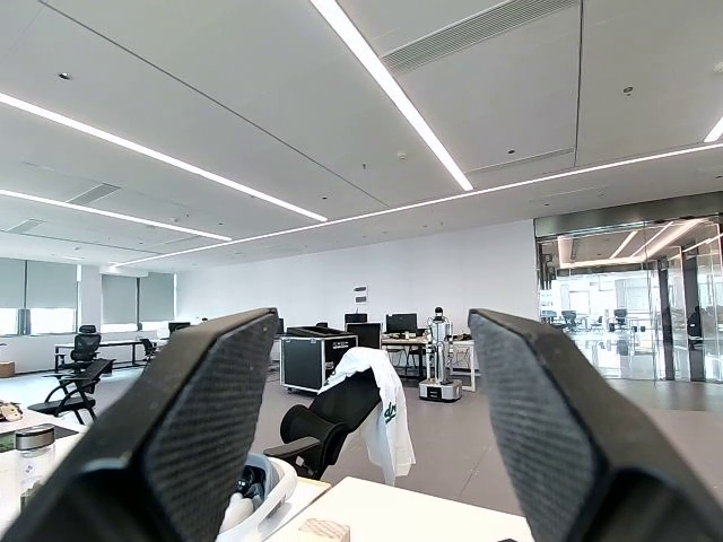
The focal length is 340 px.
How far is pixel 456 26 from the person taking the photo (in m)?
1.999

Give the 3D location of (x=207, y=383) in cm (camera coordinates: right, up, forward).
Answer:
(-3.0, -1.6, 6.4)

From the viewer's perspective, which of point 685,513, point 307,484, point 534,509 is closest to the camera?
point 685,513

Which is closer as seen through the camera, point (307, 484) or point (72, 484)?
point (72, 484)

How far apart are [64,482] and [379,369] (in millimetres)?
1767

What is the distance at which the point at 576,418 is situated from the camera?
5.4cm

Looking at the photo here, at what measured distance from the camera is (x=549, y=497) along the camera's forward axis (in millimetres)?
60

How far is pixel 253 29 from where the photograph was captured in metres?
1.974

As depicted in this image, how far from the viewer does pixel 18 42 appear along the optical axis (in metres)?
1.943

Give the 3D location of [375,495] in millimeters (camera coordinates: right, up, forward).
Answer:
(14, -426, 733)

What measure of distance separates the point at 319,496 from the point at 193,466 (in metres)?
0.794

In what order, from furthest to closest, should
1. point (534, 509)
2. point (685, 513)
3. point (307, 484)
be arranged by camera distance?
point (307, 484), point (534, 509), point (685, 513)

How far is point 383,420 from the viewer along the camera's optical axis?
168.7cm

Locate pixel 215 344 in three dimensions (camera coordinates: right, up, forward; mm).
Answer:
(-30, -10, 67)

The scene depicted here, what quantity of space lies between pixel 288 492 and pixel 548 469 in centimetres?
74.5

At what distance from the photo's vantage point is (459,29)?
2025 millimetres

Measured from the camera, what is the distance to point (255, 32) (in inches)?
78.06

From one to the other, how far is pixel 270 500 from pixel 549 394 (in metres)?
0.698

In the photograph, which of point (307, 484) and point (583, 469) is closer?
point (583, 469)

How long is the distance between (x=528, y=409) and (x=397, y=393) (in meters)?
1.744

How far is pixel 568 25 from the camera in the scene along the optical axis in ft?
6.555

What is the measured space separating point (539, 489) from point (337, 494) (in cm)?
79.5

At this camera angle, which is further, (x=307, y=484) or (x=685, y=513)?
(x=307, y=484)
